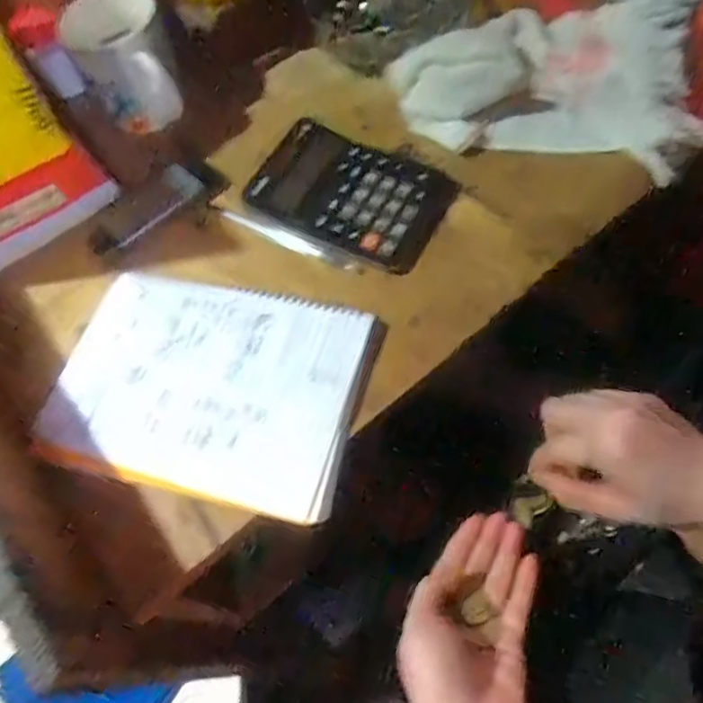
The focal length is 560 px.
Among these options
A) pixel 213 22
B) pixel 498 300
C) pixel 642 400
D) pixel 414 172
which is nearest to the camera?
pixel 642 400

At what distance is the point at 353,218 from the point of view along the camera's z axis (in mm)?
435

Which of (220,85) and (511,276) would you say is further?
(220,85)

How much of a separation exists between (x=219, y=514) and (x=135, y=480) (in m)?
0.06

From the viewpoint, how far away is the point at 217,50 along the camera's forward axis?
521mm

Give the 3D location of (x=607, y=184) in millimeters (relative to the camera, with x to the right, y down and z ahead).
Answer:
(211, -137, 460)

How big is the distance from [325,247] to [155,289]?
13.4 centimetres

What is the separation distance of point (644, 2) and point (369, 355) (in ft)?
1.12

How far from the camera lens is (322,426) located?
366 millimetres

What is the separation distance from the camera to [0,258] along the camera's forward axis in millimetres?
454

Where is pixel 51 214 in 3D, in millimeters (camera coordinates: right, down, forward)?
(-249, -114, 464)

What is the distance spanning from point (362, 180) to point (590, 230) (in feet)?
0.58

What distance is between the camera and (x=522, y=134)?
49.0 cm

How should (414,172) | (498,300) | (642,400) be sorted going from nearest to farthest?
(642,400), (498,300), (414,172)

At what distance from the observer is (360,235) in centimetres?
43.1

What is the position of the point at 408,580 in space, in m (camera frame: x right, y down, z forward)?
(0.054, 0.217, 0.530)

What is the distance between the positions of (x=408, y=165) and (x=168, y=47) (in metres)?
0.26

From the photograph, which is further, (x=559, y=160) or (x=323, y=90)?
(x=323, y=90)

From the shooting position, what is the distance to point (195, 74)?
1.759 feet

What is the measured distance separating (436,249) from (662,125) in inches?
8.29

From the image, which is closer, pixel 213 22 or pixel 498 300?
pixel 498 300

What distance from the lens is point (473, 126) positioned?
0.48 meters

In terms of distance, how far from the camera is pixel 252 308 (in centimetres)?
40.9
